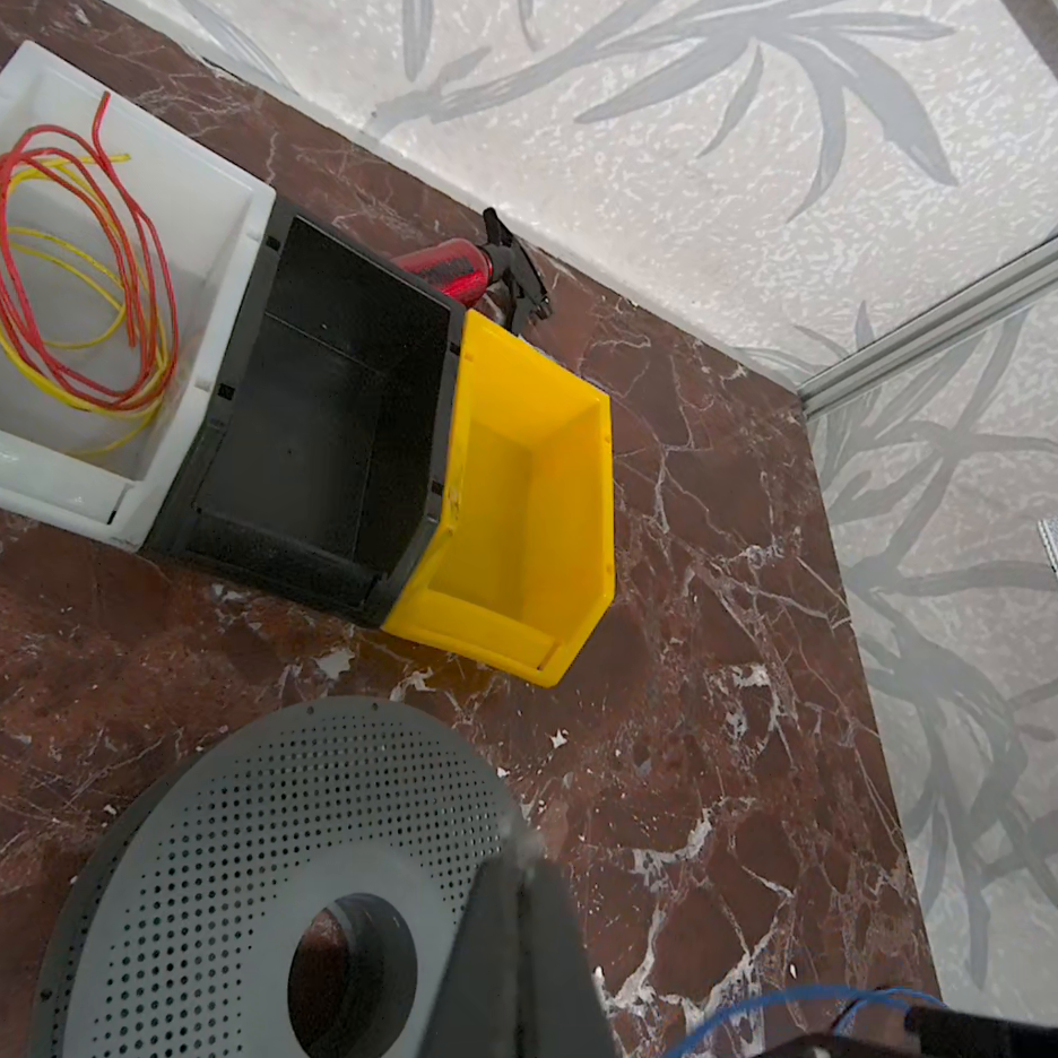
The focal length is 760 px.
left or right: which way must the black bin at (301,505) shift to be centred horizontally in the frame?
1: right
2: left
1
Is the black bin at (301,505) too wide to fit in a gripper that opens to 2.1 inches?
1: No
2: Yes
2
